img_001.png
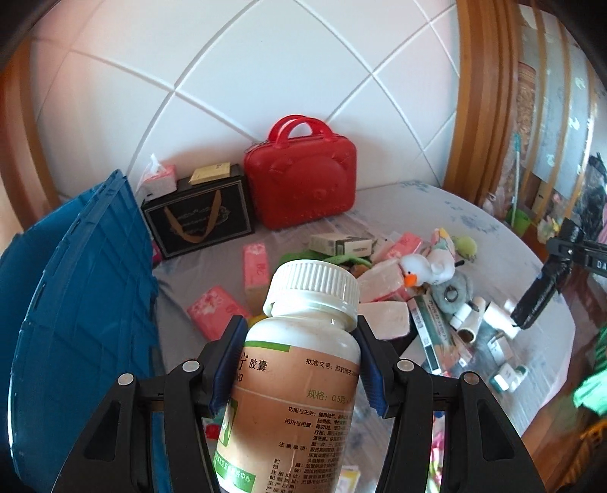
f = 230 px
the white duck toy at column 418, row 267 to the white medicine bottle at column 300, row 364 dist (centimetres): 31
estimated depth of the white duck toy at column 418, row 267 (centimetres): 33
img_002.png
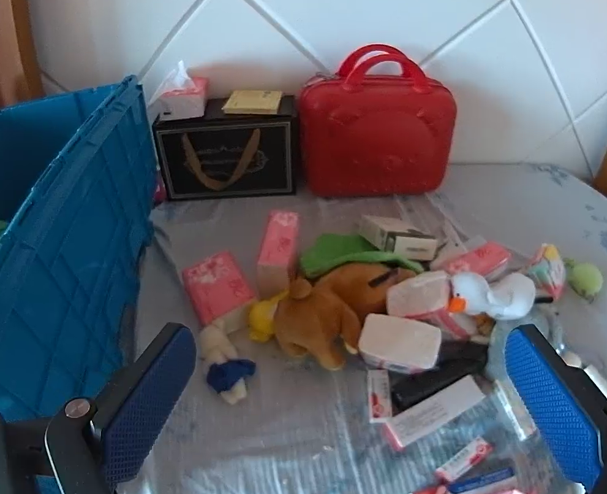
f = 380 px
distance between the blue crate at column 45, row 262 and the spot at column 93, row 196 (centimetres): 12
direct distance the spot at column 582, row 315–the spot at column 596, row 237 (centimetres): 27
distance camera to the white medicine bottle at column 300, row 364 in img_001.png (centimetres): 8
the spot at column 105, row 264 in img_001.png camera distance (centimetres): 23
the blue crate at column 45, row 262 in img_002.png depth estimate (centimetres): 29
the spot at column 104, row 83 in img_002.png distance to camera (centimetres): 70
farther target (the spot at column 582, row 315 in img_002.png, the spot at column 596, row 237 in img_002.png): spot at column 596, row 237 in img_002.png
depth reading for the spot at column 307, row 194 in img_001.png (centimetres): 59
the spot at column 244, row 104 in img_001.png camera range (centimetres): 53
